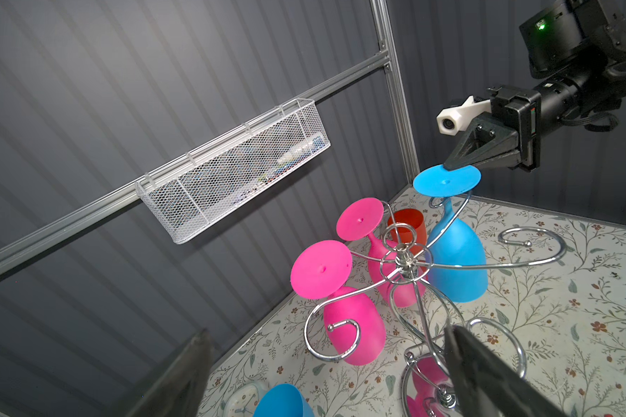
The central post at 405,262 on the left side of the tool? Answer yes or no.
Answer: No.
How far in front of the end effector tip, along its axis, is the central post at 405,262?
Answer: 137 millimeters ahead.
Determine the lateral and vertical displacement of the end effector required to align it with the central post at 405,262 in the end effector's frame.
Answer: It's 83 millimeters right and 76 millimeters down.
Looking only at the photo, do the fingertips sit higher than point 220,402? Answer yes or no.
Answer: Yes.
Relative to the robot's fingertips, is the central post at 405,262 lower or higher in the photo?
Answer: The central post at 405,262 is higher in the photo.
